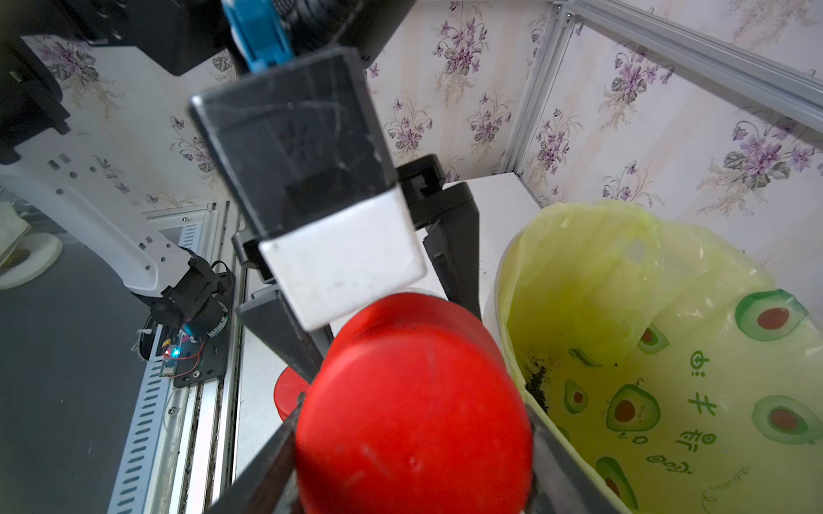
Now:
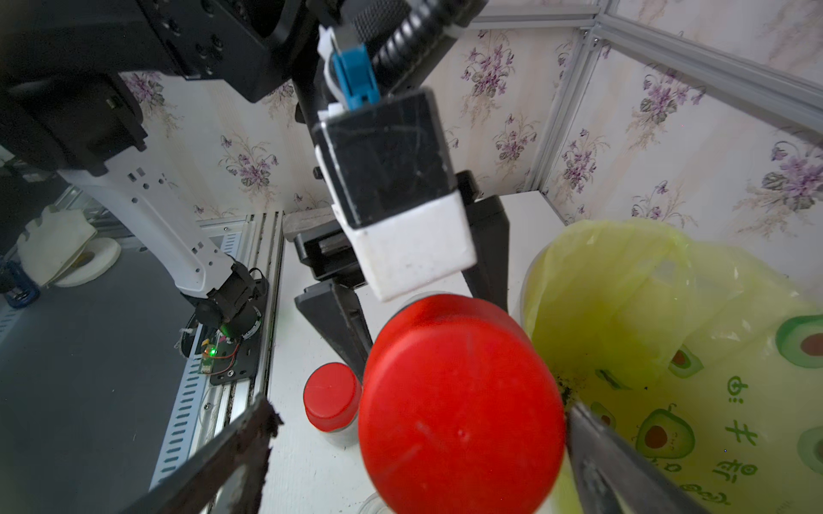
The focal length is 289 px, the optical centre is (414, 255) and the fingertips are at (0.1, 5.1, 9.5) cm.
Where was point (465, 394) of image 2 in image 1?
[417, 414]
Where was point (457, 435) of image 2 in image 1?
[408, 463]
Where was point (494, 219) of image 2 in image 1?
[461, 210]
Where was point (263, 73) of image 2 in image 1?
[184, 38]
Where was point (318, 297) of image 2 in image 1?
[263, 306]
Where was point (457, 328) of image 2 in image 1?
[413, 342]
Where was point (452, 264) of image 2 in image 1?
[395, 279]
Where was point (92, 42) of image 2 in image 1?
out of view
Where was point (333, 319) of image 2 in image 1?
[282, 329]
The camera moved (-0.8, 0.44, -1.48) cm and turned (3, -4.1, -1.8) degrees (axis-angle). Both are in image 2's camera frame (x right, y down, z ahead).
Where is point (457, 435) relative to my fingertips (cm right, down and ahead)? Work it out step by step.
Same point in image 1: (408, 463)
Lens distortion: small
Without the rotation = (408, 463) rotated by (-3, 4.1, 1.8) degrees = (422, 487)
Shift in y = 487 - 435 = 52 px
Pixels from centre = 487 - 255 = 232 px
Depth = (focal length * move down - pixels from centre * move ahead) / shift = (289 * 0.44 - 232 * (-1.48)) / 52 = (127.16 - (-343.36)) / 52 = 470.52 / 52 = 9.0 cm
Right of the camera ~ 1.3 cm
Down from the camera ~ 5.3 cm
Offset = (right, down, depth) - fingertips = (1.3, 5.3, 9.0) - (0.1, 5.1, 9.5) = (1.2, 0.2, -0.5) cm
Would closing now pinch that exact spot? yes
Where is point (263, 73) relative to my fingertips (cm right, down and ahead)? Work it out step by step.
Same point in image 1: (184, 38)
Lens distortion: small
Without the rotation = (184, 38) rotated by (-3, 4.1, 1.8) degrees = (229, 65)
Shift in x = 229 - 263 = -34 px
Pixels from centre = 229 - 414 = -185 px
Depth = (focal length * move right - pixels from centre * move ahead) / shift = (289 * (-0.8) - (-185) * (-1.48)) / (-34) = (-231.2 - 273.8) / (-34) = -505 / (-34) = 14.9 cm
Right of the camera ~ -7.8 cm
Down from the camera ~ -8.8 cm
Offset = (right, down, depth) - fingertips = (-7.8, -8.8, 14.9) - (0.1, 5.1, 9.5) = (-7.9, -13.9, 5.4) cm
Would closing now pinch that exact spot? no
